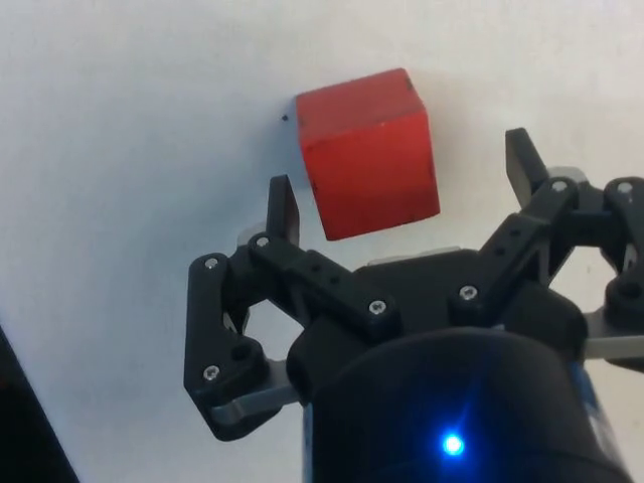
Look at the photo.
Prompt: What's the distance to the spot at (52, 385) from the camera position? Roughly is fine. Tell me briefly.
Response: The estimated depth of the spot at (52, 385) from the camera is 0.37 m.

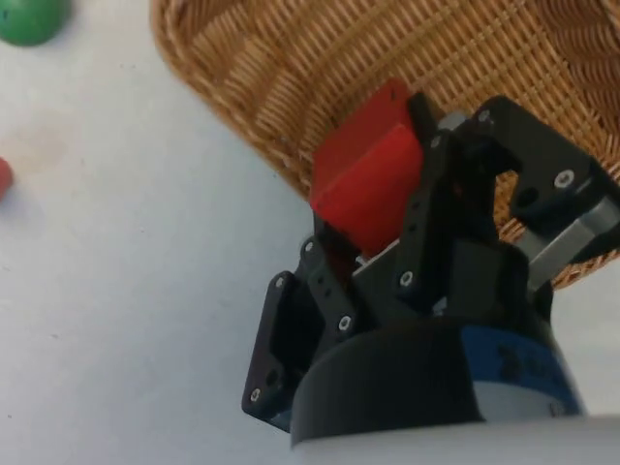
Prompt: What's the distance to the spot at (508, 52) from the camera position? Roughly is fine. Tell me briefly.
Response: The estimated depth of the spot at (508, 52) from the camera is 0.35 m.

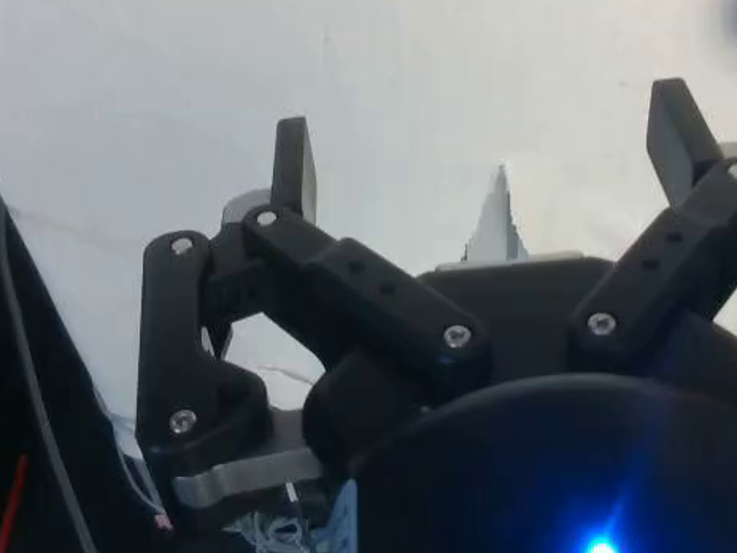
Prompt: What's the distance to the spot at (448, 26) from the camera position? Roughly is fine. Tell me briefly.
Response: The estimated depth of the spot at (448, 26) from the camera is 0.61 m.

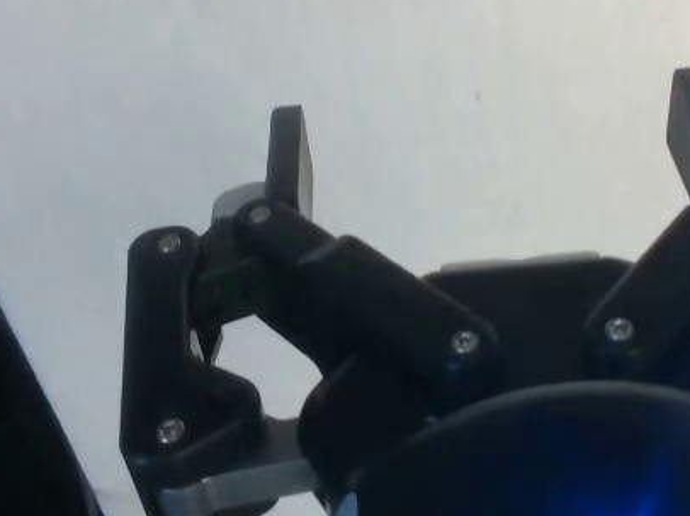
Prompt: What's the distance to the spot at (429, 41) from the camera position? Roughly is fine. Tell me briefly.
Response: The estimated depth of the spot at (429, 41) from the camera is 0.51 m.

